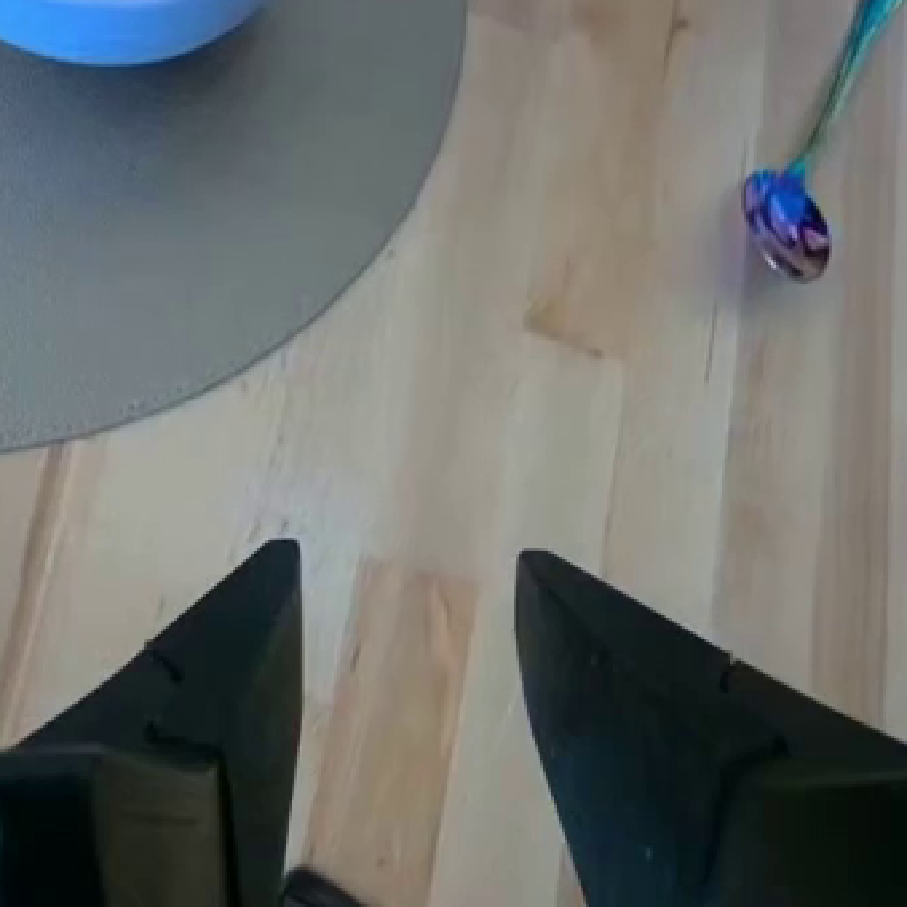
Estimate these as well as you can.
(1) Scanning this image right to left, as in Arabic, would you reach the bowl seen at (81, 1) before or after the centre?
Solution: after
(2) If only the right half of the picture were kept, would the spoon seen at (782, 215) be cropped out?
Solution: no
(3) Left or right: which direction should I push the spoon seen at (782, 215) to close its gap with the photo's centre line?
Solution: left
